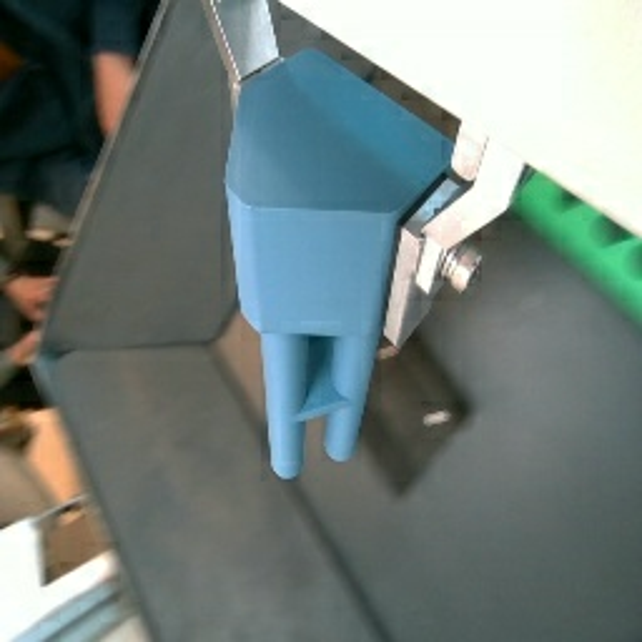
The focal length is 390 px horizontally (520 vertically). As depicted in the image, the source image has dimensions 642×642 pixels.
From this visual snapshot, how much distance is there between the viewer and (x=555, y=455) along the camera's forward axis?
0.381m

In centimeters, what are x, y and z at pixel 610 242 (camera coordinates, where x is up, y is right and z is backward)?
(4.9, 24.5, -31.9)

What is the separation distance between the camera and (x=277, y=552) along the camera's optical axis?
48.4cm

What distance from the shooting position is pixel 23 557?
1.463ft

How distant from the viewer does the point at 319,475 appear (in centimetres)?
50.6

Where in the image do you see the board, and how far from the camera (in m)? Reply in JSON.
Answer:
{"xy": [583, 234], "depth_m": 0.326}

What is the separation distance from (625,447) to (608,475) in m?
0.025

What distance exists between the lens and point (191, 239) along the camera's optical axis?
0.517 m

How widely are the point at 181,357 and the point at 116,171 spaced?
0.685 ft

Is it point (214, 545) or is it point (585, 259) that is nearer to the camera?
point (585, 259)

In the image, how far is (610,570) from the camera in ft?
1.185

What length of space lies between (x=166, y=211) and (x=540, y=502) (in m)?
0.493

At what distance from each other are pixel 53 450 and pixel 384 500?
1712 millimetres

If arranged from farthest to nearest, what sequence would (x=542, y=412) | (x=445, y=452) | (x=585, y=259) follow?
(x=445, y=452) > (x=542, y=412) > (x=585, y=259)

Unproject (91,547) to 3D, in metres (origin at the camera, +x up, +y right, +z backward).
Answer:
(-0.332, -0.433, -0.755)

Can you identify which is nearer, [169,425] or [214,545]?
[214,545]

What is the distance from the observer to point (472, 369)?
16.37 inches

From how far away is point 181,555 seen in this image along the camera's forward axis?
1.556 feet
